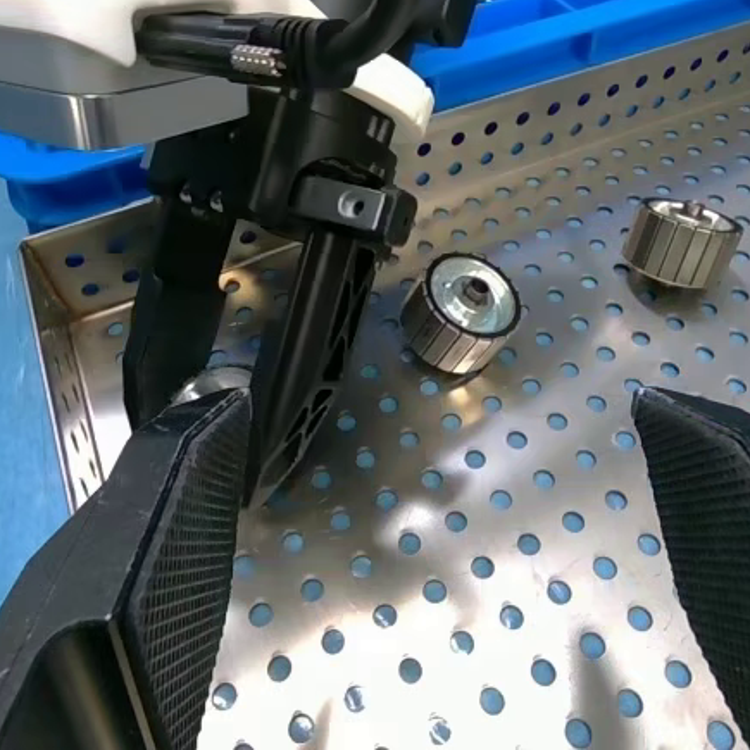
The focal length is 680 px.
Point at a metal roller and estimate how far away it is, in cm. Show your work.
Position in the image: (683, 242)
Opposite edges: (635, 221), (726, 266)
Span in the image = sqrt((726 - 635)**2 + (266 - 221)**2) = 102 px
Physical span ~ 3.3 cm
Depth = focal length * physical span / span in the image = 680 * 3.3 / 102 = 22.0 cm
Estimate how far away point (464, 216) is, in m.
0.271
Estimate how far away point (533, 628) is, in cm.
17.4
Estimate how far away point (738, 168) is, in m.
0.282
